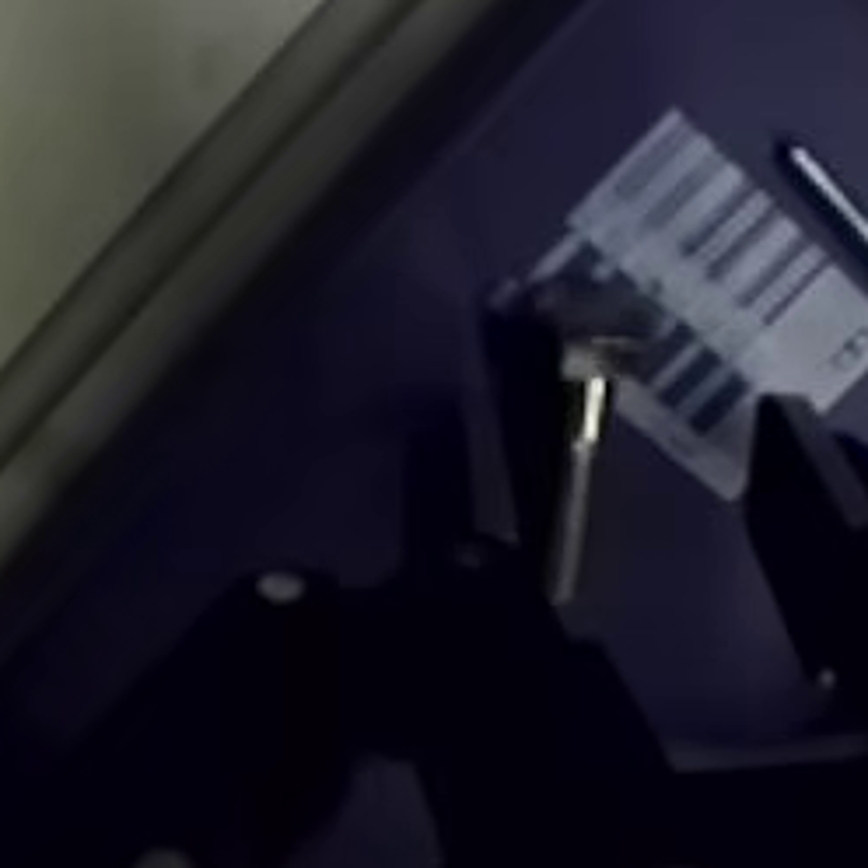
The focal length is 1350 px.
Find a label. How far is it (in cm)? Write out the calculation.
Location: (677, 232)
Opposite edges: (618, 391), (788, 220)
Size in the image = sqrt((788 - 618)**2 + (391 - 220)**2) = 241 px
True size ~ 3.3 cm
Depth = focal length * true size / size in the image = 1350 * 3.3 / 241 = 18.5 cm
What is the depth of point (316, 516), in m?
0.195
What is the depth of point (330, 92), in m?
0.175
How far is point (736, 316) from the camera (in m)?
0.180
